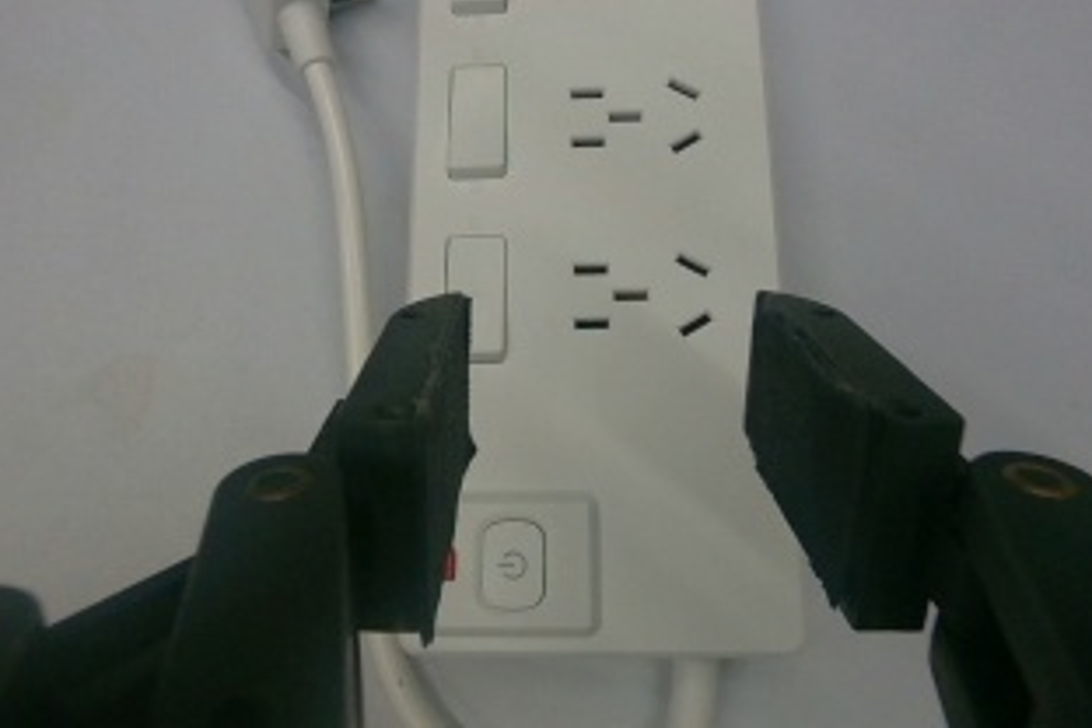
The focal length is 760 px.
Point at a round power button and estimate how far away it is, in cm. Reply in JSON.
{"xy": [523, 558], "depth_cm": 16.1}
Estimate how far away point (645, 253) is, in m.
0.176
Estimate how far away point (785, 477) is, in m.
0.092
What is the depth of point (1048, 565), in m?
0.058
